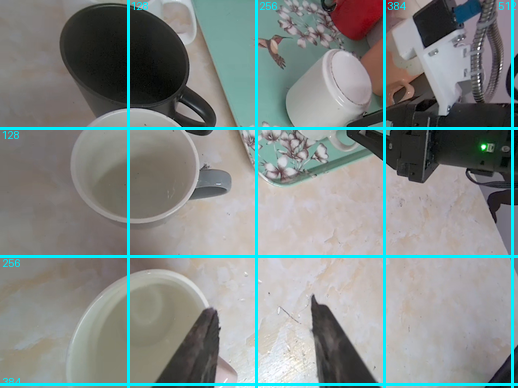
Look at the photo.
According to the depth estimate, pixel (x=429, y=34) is 8.3 inches from the camera.
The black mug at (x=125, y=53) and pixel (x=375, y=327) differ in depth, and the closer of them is the black mug at (x=125, y=53).
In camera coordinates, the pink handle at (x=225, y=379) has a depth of 7.3 inches.
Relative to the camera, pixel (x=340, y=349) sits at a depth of 3.0 inches.
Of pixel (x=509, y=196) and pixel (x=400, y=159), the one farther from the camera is pixel (x=509, y=196).
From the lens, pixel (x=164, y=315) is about 10.0 inches away.
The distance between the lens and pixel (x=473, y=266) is 18.0 inches.
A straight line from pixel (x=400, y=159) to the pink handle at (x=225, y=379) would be 9.4 inches long.
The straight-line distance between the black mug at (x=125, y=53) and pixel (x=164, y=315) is 9.3 inches.
